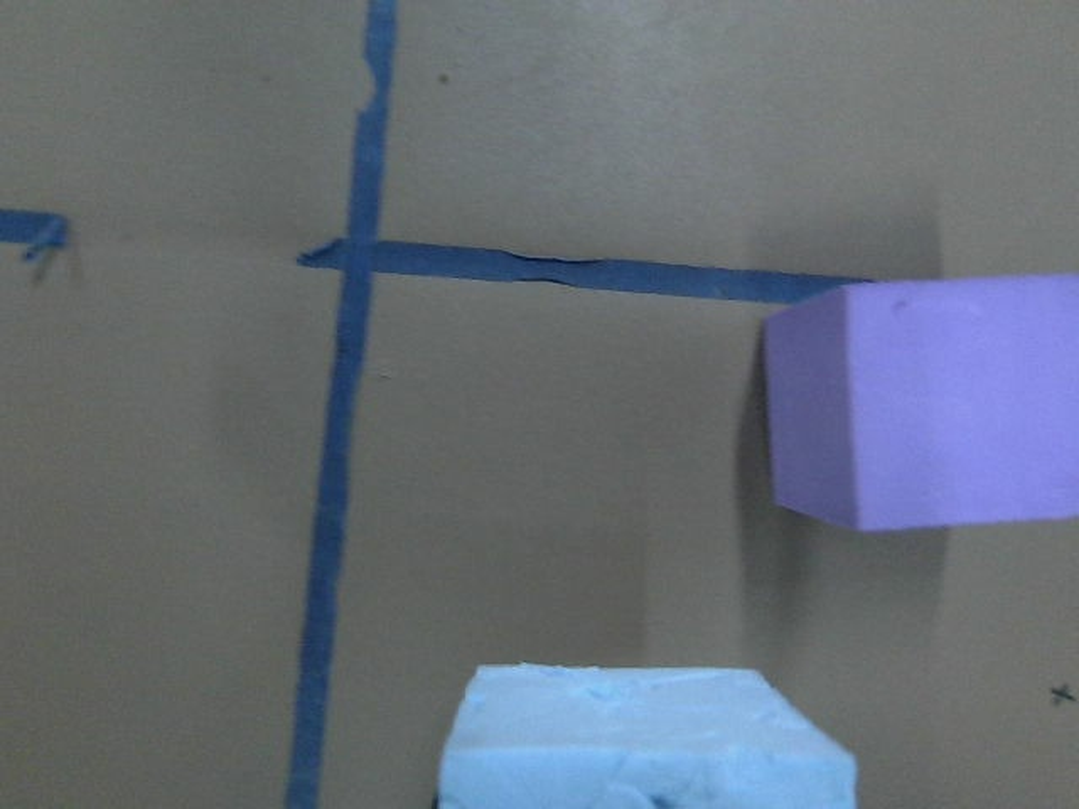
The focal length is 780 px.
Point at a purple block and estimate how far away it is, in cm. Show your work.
Location: (923, 396)
Opposite edges: (920, 282), (931, 525)
Size in the image = √((931 - 920)² + (525 - 282)²) = 243 px
True size ≈ 5.8 cm
Distance from the camera = focal length × true size / size in the image = 780 × 5.8 / 243 = 18.6 cm
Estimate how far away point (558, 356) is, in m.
0.242
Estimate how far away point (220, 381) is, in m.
0.236
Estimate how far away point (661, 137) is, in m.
0.245
